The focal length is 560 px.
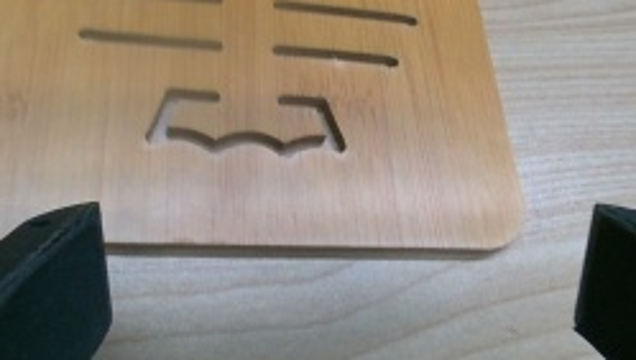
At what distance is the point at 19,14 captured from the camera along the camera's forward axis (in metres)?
0.131

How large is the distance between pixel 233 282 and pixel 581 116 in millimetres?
114

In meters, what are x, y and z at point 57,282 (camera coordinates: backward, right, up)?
(-0.073, -0.036, -0.014)

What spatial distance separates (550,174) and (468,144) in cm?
2.6

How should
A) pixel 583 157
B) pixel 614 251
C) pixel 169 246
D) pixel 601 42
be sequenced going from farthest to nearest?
pixel 601 42 → pixel 583 157 → pixel 169 246 → pixel 614 251

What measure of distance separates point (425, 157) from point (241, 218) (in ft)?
0.167

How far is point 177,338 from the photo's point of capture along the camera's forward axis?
111mm

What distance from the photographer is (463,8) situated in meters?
0.169

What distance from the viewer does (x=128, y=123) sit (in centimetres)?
12.7

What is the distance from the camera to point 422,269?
0.436 ft

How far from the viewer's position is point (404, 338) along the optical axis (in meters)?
0.124

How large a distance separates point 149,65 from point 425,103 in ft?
0.236

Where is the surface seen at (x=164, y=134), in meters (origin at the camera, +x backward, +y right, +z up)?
(-0.128, -0.036, 0.011)

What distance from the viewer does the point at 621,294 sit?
0.283ft

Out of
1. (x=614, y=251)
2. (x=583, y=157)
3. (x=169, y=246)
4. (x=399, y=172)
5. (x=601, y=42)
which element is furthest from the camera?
(x=601, y=42)

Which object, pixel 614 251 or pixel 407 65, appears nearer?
pixel 614 251

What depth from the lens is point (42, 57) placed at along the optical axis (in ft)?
0.420

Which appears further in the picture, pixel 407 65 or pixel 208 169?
pixel 407 65

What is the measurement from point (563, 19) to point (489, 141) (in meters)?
0.061

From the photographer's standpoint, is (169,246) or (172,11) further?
(172,11)

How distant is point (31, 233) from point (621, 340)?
90 millimetres

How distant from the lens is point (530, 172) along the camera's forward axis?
0.504ft

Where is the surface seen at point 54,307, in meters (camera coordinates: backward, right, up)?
(-0.073, -0.036, -0.017)
